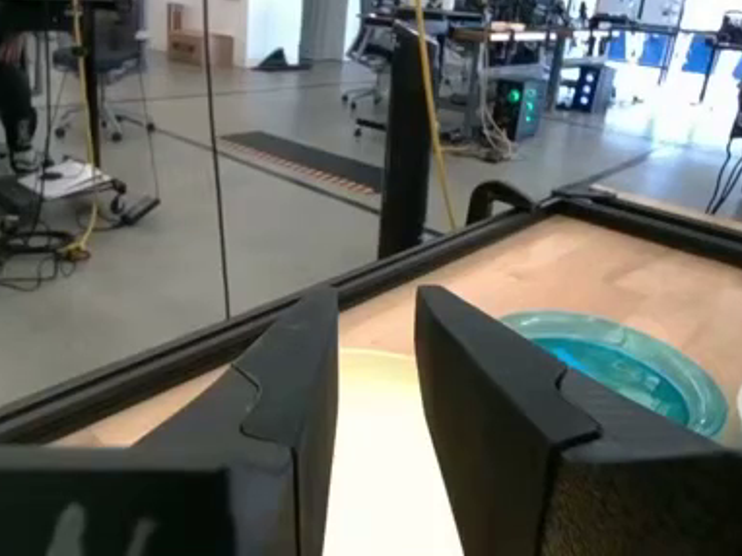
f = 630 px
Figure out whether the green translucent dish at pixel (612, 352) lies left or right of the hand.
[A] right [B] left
[A]
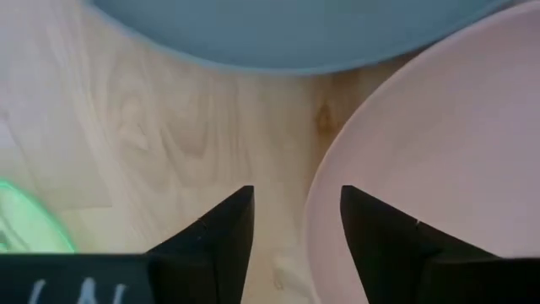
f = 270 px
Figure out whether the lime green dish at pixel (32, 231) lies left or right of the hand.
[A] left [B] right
[A]
